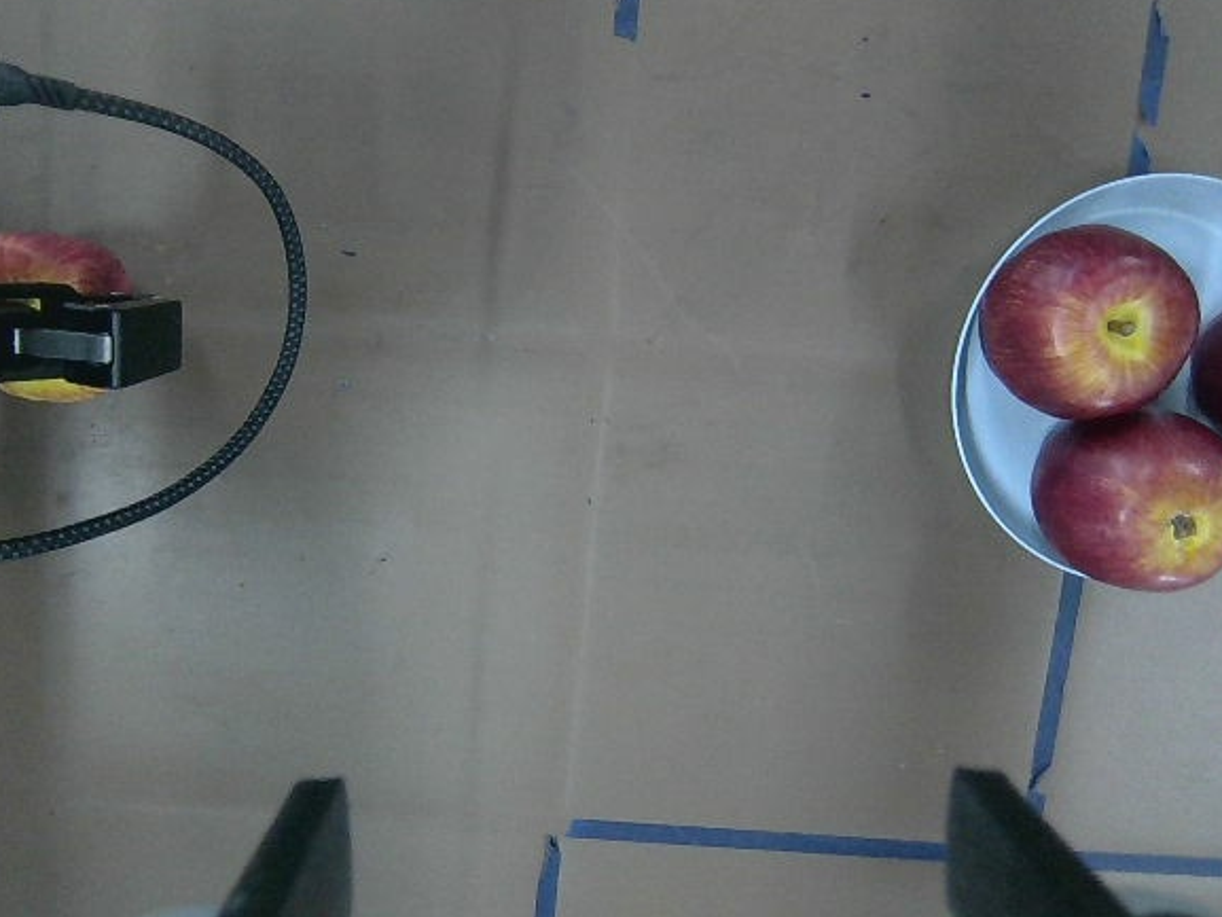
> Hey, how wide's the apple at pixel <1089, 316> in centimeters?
Approximately 7.9 cm.
